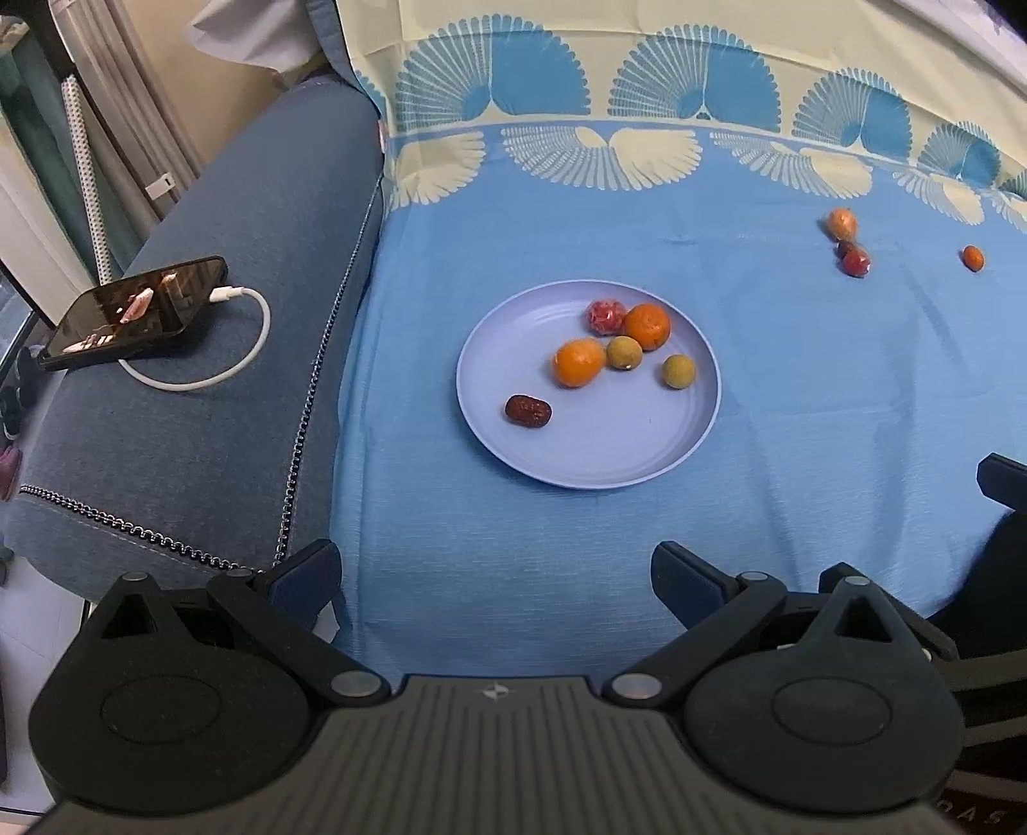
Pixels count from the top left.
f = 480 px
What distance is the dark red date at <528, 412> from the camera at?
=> Around 13.4 in
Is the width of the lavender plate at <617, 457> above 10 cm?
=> Yes
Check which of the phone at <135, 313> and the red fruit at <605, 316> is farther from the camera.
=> The red fruit
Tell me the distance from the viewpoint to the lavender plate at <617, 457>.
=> Around 13.0 in
